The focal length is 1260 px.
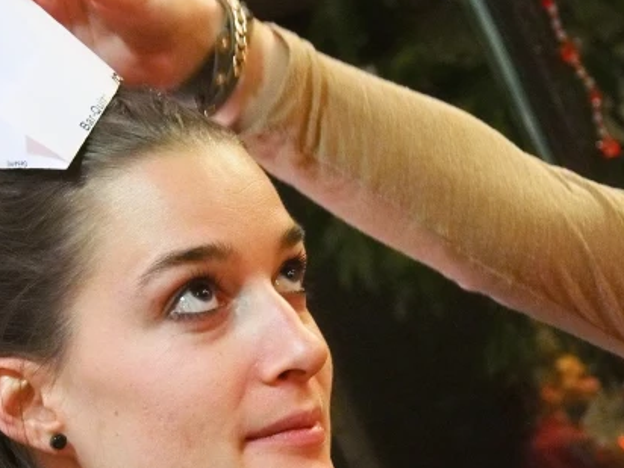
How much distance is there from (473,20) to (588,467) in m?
0.96

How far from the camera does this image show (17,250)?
110cm

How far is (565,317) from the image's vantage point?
4.10 feet

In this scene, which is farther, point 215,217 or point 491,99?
point 491,99

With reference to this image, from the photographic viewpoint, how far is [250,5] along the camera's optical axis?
253 centimetres

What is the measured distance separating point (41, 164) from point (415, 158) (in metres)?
0.36

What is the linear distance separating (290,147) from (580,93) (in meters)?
1.37

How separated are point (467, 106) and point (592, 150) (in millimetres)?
271

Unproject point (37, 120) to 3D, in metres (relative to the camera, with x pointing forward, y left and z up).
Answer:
(1.07, 0.23, 0.10)

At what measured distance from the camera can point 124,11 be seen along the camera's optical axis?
111 cm

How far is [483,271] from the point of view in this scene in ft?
4.04

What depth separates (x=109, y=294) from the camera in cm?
104

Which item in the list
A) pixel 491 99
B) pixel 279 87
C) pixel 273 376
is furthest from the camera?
pixel 491 99

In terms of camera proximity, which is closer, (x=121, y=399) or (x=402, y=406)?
(x=121, y=399)

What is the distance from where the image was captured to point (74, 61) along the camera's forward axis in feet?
3.53

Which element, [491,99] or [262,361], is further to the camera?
[491,99]

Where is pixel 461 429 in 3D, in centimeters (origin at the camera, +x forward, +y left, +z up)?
(264, -31, -41)

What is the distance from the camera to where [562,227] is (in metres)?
1.22

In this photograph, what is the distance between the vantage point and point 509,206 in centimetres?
122

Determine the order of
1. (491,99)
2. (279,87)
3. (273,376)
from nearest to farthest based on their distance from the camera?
(273,376)
(279,87)
(491,99)

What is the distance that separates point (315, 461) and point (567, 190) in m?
0.42

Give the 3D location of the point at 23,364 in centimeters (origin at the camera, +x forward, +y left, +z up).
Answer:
(107, 25, -11)

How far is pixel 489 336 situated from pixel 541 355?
11 centimetres
